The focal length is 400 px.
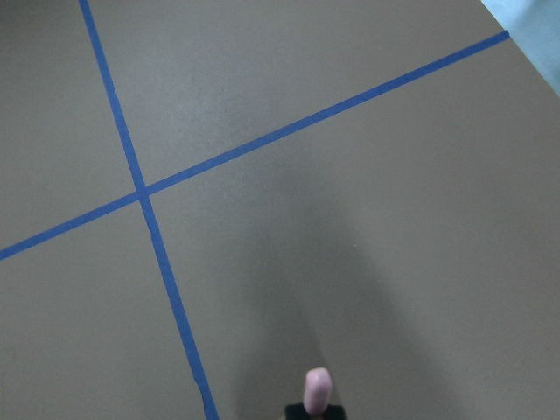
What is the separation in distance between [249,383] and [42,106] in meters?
0.370

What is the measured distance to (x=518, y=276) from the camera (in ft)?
1.087

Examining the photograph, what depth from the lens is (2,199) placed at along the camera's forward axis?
1.359 feet

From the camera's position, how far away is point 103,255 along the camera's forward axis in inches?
15.00

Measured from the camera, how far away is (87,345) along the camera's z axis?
35.5 centimetres

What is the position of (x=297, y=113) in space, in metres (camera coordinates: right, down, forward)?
(0.017, -0.096, 0.406)

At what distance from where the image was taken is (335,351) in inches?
12.96

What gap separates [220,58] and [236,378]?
1.059 feet

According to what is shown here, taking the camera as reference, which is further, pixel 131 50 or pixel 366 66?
pixel 131 50

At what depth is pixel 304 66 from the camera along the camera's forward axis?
16.67 inches

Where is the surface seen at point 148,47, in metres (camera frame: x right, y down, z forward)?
(-0.150, -0.182, 0.457)

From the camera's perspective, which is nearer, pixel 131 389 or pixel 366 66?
pixel 131 389

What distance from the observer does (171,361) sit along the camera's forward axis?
0.342 meters

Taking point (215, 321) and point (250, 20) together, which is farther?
point (250, 20)

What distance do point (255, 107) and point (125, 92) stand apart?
146mm

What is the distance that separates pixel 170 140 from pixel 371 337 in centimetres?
26.9

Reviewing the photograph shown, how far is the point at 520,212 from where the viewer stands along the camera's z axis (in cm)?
34.8

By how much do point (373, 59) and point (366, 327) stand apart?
0.266 meters

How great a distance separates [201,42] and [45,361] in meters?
0.354

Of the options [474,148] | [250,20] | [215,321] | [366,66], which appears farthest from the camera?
[250,20]

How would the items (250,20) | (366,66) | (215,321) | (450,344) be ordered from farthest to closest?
(250,20) > (366,66) > (215,321) > (450,344)

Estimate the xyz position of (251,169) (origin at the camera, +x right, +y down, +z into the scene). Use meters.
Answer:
(-0.029, -0.038, 0.392)

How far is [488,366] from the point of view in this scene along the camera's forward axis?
12.30 inches
